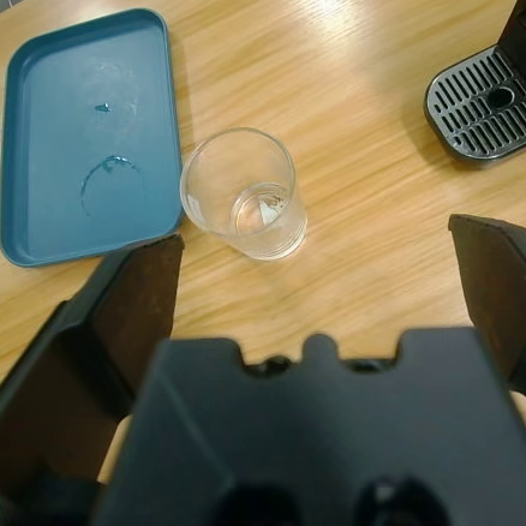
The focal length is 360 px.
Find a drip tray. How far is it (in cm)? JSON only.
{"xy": [484, 112], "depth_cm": 26.7}
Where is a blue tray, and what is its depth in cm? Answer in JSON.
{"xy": [89, 160], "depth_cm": 32.5}
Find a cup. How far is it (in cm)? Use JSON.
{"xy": [239, 195], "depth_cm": 30.3}
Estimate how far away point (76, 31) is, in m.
0.350
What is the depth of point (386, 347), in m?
0.266
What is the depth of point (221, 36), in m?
0.339
